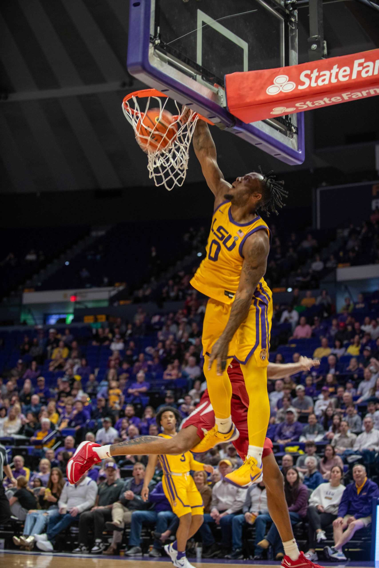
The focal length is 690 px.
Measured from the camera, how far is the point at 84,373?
1880cm

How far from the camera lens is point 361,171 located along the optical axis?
2473cm

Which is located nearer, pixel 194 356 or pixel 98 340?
pixel 194 356

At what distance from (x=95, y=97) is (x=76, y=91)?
0.66m

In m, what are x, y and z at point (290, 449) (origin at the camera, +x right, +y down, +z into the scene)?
(1.72, 2.81, 11.73)

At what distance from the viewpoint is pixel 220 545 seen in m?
10.0

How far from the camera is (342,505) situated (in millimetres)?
9383

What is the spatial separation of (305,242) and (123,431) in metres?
12.5

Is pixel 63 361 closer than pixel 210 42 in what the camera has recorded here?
No

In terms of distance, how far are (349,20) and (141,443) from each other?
7.09 metres

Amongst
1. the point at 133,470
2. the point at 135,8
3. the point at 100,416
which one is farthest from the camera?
the point at 100,416

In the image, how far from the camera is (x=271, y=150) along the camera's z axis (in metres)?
5.91

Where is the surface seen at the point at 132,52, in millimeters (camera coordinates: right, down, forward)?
(-382, -1547, 4621)

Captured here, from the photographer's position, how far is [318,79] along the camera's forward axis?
5.21 m

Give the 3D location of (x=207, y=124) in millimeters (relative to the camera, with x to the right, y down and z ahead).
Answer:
(158, -1424, 6148)

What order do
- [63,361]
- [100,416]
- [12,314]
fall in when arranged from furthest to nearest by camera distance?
1. [12,314]
2. [63,361]
3. [100,416]

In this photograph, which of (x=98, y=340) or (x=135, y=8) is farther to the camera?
(x=98, y=340)

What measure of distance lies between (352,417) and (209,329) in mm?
7052

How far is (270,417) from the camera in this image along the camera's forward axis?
13469 mm

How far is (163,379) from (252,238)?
12386 mm

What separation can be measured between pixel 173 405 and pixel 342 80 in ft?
33.4

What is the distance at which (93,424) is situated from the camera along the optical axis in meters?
14.5

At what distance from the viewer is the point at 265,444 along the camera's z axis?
5.46m
